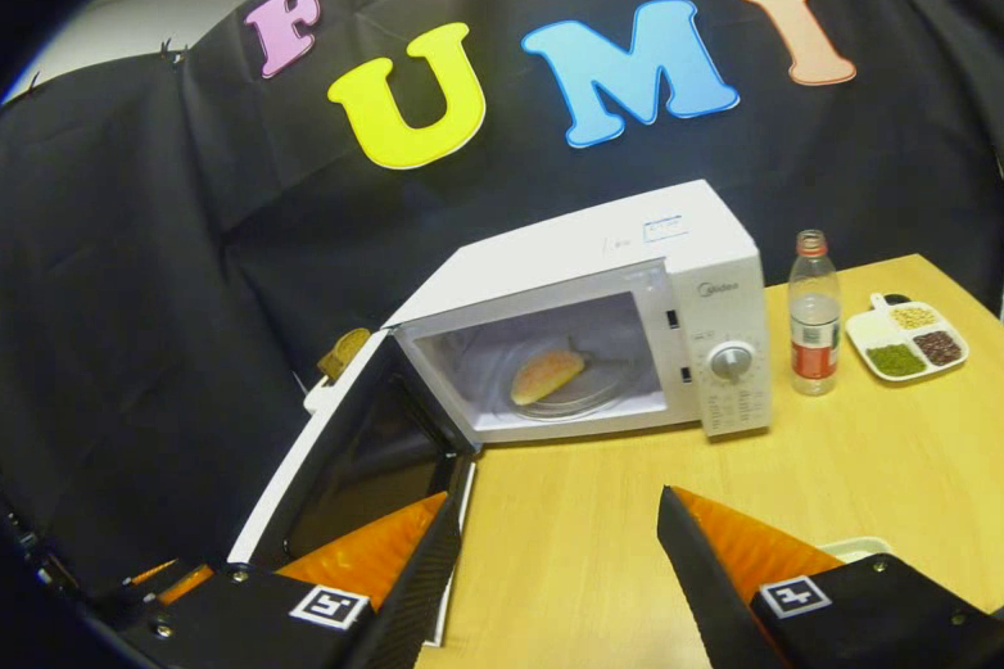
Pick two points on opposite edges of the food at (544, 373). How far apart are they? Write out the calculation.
Actual size ≈ 12.0 cm
Opposite edges: (509, 394), (578, 354)
Apparent size = √((578 − 509)² + (394 − 354)²) = 80 px
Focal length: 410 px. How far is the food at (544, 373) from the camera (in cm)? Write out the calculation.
Distance = focal length × actual size / apparent size = 410 × 12.0 / 80 = 61.5 cm
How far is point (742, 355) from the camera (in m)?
0.35
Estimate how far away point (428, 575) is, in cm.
9.9
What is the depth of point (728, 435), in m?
0.43
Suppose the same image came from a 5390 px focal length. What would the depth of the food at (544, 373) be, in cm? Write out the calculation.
Distance = focal length × actual size / apparent size = 5390 × 12.0 / 80 = 808.5 cm
